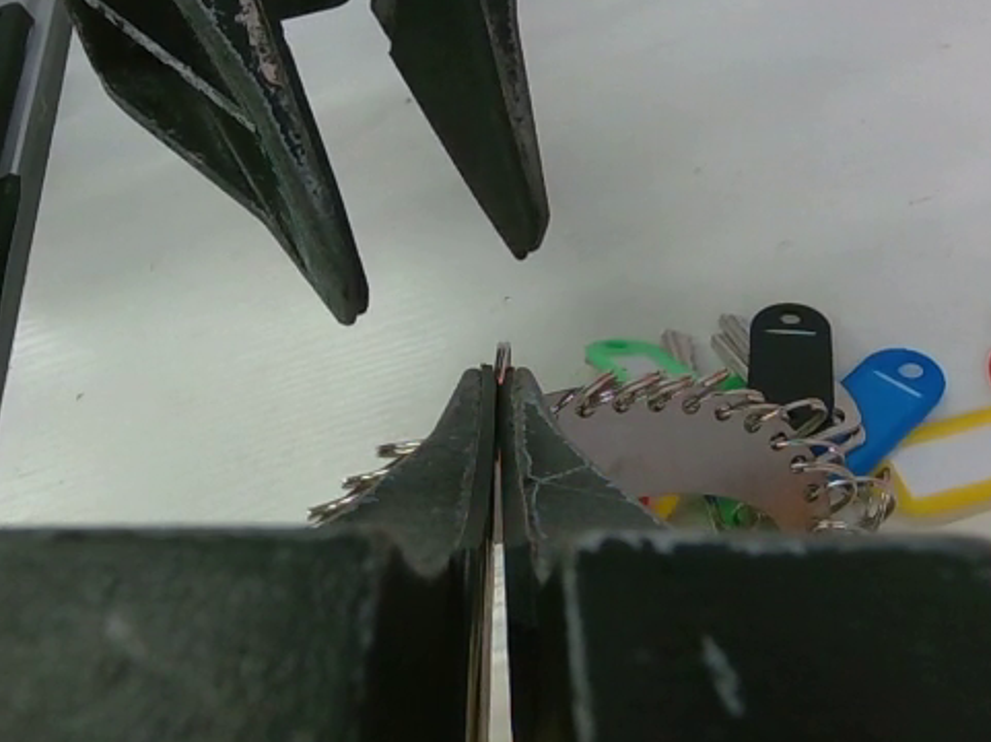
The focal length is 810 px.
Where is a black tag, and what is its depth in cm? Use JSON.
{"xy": [788, 332], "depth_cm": 23.0}
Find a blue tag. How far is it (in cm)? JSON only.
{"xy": [897, 384], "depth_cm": 21.3}
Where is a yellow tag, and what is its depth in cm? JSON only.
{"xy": [967, 464], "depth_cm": 20.3}
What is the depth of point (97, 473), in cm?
26.6
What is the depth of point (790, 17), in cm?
31.2
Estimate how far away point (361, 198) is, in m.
0.310
